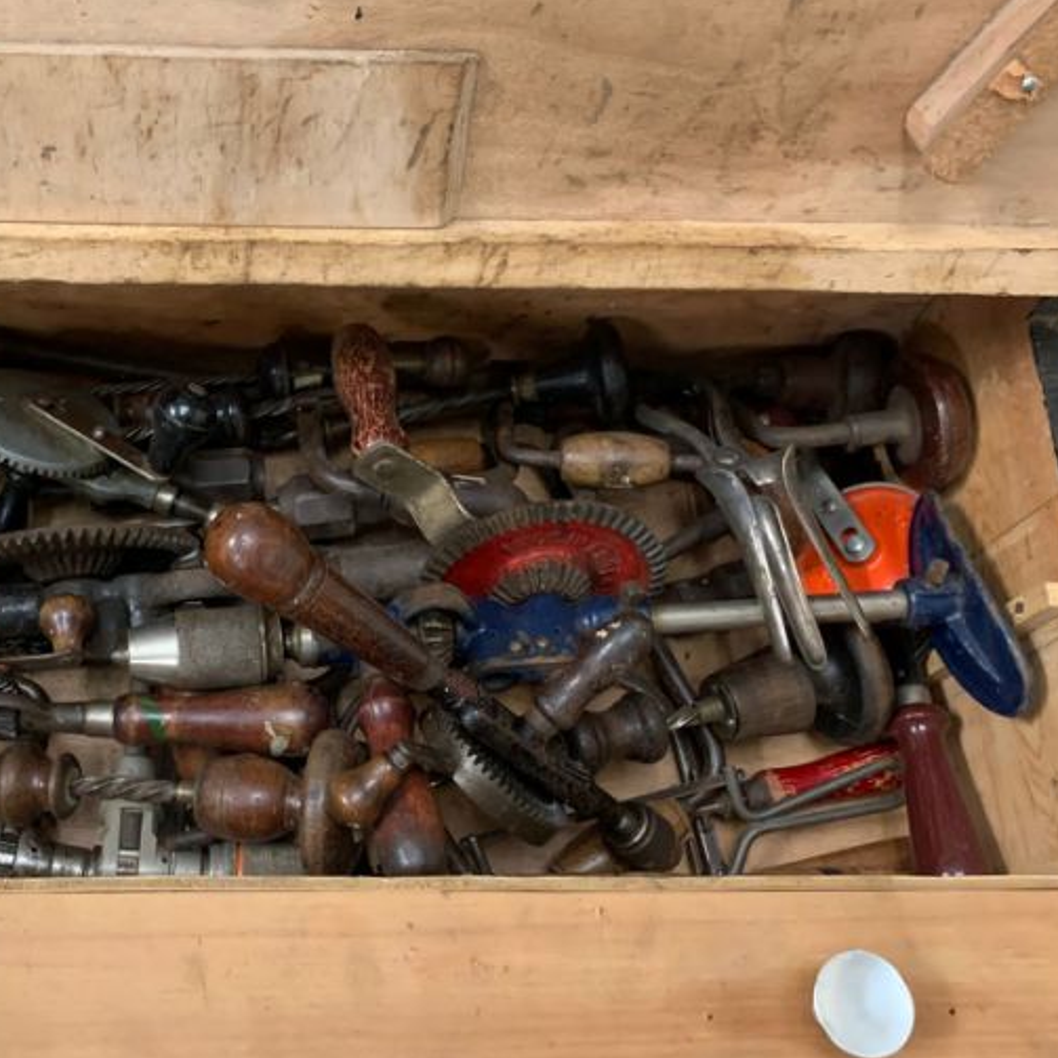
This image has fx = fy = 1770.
the red plastic grip at x=934, y=796, width
[inches]

about 1 in

Roughly how long would you say the gear wheel of hand drill at x=550, y=552 is? [inches]

about 4 in

What's the range from the camera to the red plastic grip at x=934, y=796? [inches]

about 33 in

